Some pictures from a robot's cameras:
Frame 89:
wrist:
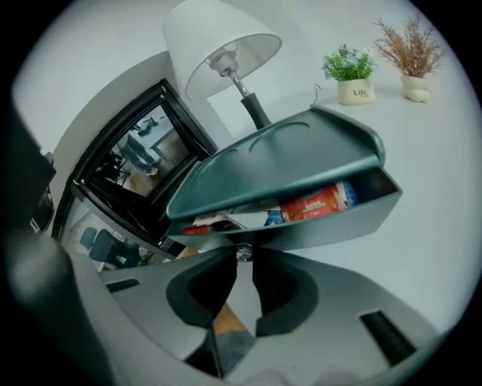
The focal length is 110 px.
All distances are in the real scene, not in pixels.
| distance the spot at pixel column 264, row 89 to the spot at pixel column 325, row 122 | 83 centimeters |
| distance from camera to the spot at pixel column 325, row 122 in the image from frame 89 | 10 centimeters |
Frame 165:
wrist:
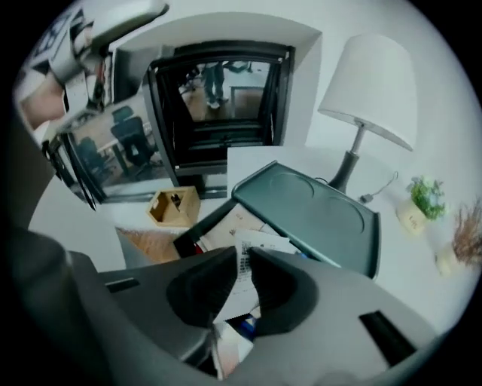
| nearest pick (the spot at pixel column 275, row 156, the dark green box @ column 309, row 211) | The dark green box @ column 309, row 211 |
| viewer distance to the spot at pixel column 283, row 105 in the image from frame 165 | 63 centimeters |
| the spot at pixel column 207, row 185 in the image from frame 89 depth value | 15 centimeters |
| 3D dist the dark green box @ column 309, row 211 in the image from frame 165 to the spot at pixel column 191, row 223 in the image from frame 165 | 92 centimeters |
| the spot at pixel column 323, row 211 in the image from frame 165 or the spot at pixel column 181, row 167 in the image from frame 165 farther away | The spot at pixel column 181, row 167 in the image from frame 165 |
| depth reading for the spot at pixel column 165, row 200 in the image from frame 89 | 112 centimeters |
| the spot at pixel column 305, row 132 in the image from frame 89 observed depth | 11 centimeters |
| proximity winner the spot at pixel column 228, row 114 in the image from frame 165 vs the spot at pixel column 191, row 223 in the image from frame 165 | The spot at pixel column 191, row 223 in the image from frame 165 |
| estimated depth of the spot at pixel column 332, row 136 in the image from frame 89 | 8 centimeters |
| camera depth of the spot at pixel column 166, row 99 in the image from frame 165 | 61 centimeters |
